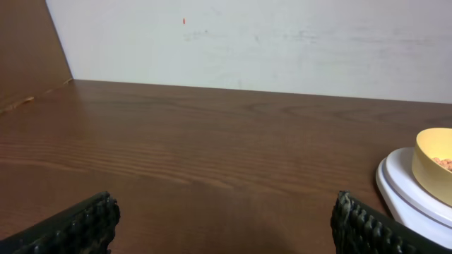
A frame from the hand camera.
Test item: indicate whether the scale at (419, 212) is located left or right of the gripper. right
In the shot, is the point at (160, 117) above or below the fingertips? above
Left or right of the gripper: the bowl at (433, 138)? right
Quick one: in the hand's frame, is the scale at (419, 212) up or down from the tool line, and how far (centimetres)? 12.7 down
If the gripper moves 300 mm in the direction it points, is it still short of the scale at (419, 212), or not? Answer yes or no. no
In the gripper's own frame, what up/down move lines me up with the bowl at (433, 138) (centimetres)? 7.3 down
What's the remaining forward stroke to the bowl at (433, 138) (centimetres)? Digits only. 19.2
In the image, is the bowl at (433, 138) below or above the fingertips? above
